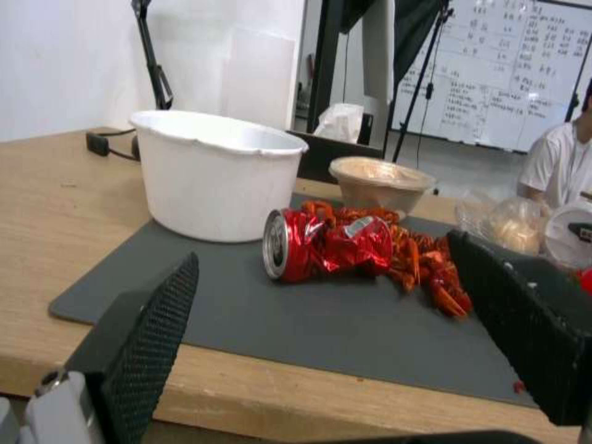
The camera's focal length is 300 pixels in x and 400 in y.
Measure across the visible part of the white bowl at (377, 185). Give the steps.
Real size ≈ 14.4 cm
Edge pixels: (334, 177), (422, 195)
Apparent size = √((422 - 334)² + (195 - 177)²) = 90 px
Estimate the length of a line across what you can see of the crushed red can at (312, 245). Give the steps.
Real size ≈ 13.4 cm
Edge pixels: (263, 245), (391, 245)
Apparent size = 391 - 263 = 128 px
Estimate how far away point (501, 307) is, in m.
0.091
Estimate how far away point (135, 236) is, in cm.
32.4
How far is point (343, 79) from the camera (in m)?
2.520
